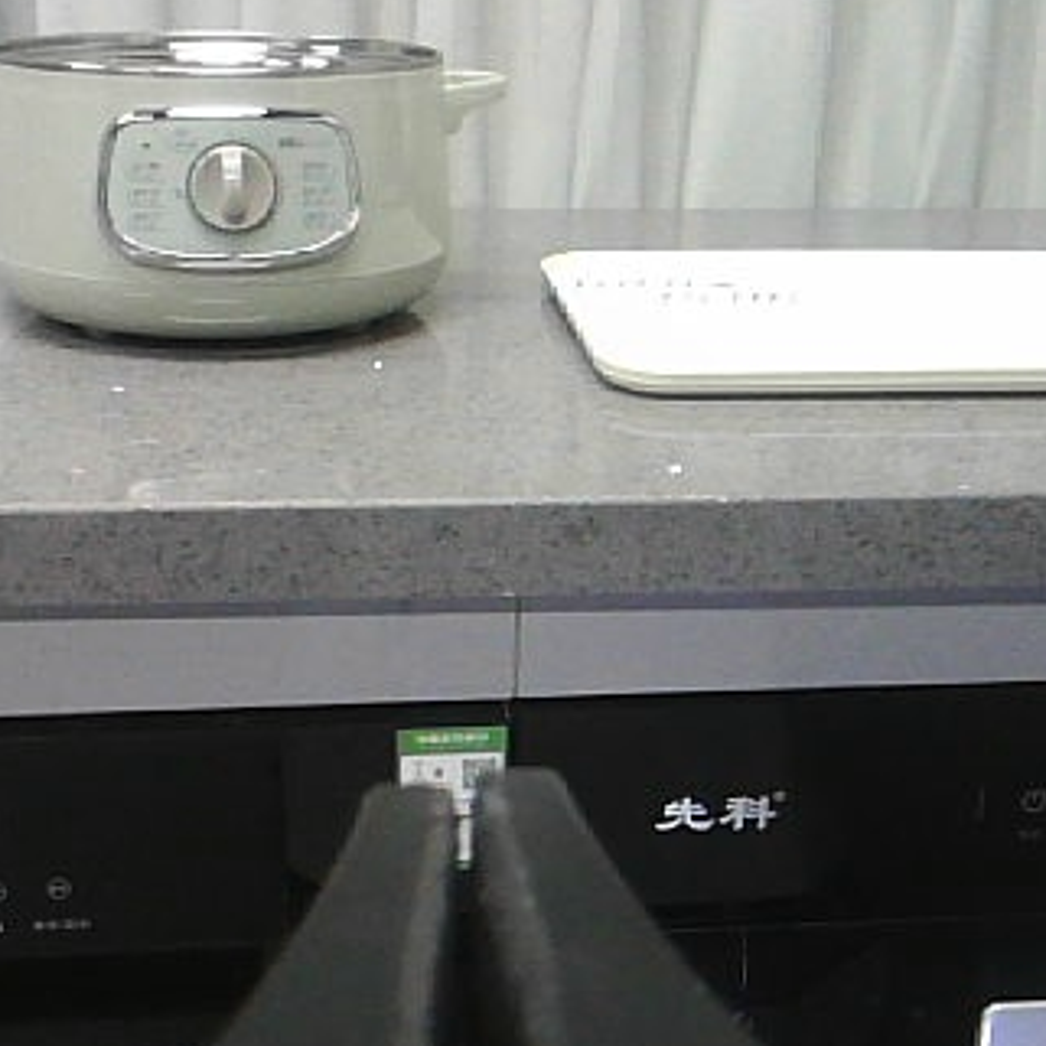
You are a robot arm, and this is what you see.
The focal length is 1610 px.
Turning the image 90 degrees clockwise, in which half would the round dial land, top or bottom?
top

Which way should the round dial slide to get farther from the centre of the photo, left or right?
left

